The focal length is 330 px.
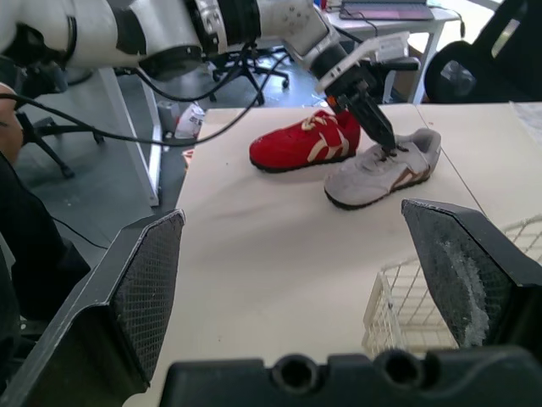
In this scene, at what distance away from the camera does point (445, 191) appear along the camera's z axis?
437 millimetres

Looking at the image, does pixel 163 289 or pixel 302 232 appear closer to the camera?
pixel 163 289

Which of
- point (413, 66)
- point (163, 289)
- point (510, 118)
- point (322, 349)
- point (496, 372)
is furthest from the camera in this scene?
point (510, 118)

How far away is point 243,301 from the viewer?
1.060 feet

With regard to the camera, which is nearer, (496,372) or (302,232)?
(496,372)

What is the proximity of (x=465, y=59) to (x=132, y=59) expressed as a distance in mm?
1077

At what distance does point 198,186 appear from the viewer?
0.46m

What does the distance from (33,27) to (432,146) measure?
419mm

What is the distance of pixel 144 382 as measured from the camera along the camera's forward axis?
0.229ft

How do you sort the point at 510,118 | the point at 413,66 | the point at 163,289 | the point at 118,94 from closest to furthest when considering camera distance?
the point at 163,289, the point at 413,66, the point at 510,118, the point at 118,94

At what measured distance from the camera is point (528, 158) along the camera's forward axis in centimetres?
49.1

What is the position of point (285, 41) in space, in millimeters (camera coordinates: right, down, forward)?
(14, -190, 383)

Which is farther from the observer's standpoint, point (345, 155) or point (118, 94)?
point (118, 94)

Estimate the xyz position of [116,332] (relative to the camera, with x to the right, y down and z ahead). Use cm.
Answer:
(-3.0, 2.4, 6.1)

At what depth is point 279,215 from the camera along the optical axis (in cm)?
41.1

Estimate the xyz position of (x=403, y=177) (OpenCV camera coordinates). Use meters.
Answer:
(0.161, -0.032, 0.407)

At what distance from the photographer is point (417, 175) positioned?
410 millimetres

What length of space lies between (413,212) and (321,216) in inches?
12.20

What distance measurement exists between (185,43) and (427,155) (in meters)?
0.30

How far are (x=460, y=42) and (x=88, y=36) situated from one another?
1.12 meters

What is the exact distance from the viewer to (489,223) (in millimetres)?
73

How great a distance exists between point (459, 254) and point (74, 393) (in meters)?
0.08

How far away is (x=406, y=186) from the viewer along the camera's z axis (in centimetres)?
43.3
